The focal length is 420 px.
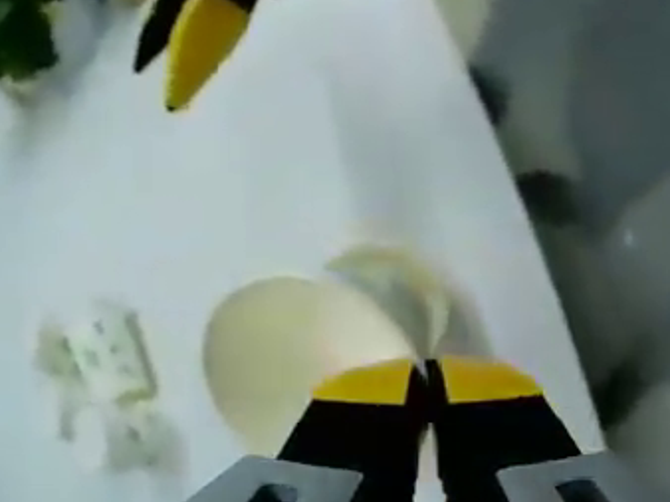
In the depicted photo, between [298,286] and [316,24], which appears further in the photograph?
[316,24]

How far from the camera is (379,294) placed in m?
0.122

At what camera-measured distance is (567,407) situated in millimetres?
231

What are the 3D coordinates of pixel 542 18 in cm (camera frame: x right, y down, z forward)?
(13.3, -15.1, 22.2)

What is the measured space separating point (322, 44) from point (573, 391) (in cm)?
37.4

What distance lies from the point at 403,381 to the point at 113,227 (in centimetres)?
43.2

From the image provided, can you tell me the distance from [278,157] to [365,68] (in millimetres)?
112

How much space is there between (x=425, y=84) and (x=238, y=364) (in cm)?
28.4

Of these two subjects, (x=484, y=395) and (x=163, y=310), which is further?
(x=163, y=310)

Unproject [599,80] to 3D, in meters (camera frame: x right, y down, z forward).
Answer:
(0.156, -0.098, 0.199)

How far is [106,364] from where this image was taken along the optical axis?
1.064ft

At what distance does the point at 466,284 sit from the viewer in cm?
27.6

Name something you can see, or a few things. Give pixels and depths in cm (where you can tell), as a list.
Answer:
- cream paper cup [282,358]: 12.1 cm
- white table [318,149]: 35.0 cm
- plant [10,0]

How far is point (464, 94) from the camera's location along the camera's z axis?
309mm

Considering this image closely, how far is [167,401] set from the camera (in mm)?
352

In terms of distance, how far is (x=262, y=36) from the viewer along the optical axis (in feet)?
1.380

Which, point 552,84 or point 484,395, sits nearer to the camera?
point 484,395

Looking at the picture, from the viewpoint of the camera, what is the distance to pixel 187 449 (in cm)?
33.4
